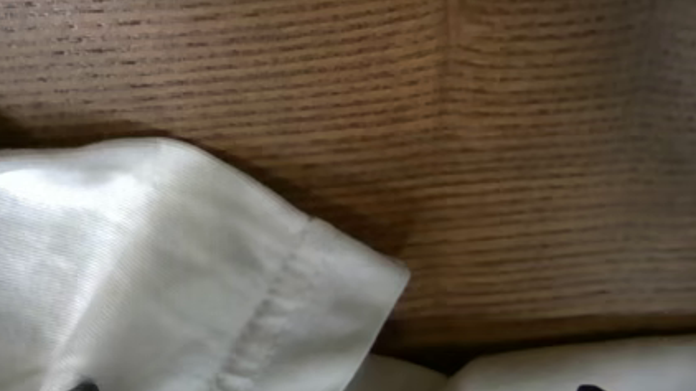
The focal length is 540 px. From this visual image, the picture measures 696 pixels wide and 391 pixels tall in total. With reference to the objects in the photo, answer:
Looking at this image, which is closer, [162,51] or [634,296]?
[162,51]

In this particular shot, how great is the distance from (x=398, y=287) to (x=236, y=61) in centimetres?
5.7

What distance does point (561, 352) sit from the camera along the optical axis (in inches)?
4.96

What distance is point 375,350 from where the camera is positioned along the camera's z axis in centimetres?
12.6

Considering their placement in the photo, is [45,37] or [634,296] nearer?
[45,37]

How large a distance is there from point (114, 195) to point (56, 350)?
35 millimetres

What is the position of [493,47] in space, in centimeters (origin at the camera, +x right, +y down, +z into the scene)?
(2.6, -2.6, 9.7)

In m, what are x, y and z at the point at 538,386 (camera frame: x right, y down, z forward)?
(0.044, 0.045, 0.123)

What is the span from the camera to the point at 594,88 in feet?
0.33

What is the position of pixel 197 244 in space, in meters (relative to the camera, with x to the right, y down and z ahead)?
(-0.030, 0.010, 0.107)

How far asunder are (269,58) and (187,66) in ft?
0.05

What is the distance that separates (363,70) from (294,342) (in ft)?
0.19

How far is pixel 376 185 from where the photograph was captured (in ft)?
0.35

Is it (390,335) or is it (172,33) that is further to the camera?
(390,335)

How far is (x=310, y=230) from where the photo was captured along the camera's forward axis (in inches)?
4.34

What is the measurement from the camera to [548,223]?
0.371 feet

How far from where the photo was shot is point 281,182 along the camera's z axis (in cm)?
10.7

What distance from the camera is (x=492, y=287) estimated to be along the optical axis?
120 millimetres

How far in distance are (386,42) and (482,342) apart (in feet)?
0.24

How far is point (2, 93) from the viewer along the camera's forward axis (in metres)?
0.10

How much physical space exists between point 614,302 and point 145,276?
104mm
